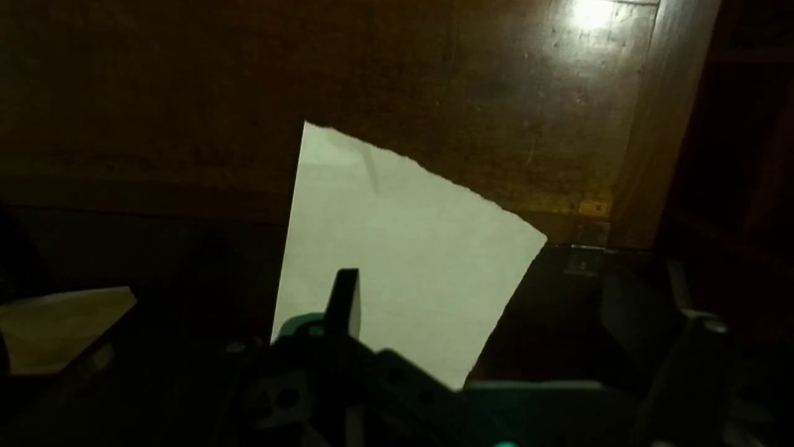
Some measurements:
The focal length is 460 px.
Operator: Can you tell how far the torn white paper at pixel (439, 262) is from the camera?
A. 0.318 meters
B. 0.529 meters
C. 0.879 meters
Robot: B
